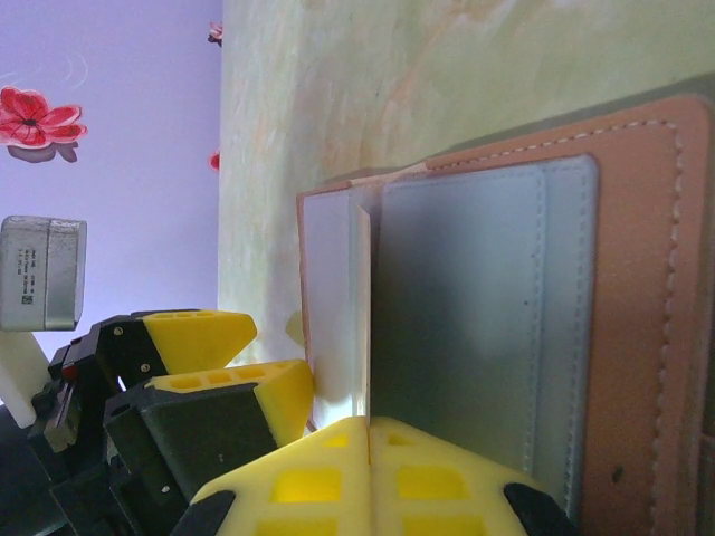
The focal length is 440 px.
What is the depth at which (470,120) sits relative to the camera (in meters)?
0.097

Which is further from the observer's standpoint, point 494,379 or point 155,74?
point 155,74

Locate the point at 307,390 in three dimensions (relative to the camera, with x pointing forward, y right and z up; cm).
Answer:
(18.0, -2.2, -5.0)

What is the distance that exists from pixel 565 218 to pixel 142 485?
148mm

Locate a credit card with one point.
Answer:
[363,313]

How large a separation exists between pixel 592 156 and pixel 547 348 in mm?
32

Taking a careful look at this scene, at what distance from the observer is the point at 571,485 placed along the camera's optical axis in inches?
2.71

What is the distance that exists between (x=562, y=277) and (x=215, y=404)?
11.9 centimetres

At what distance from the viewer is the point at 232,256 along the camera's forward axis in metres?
0.440

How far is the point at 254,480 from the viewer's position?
6.6 centimetres

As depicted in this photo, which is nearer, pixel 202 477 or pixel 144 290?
pixel 202 477

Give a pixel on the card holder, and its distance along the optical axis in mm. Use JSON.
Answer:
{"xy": [636, 335], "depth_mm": 59}

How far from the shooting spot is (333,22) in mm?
177

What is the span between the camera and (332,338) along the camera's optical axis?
0.533ft

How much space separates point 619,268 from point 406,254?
6.4cm

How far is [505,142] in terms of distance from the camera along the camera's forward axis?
8.4 cm

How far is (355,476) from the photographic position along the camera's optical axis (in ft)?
0.220

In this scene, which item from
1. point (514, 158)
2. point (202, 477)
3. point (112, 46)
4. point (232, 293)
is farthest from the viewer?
point (112, 46)

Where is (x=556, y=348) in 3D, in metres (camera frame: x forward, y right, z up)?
(0.072, 0.033, -0.013)
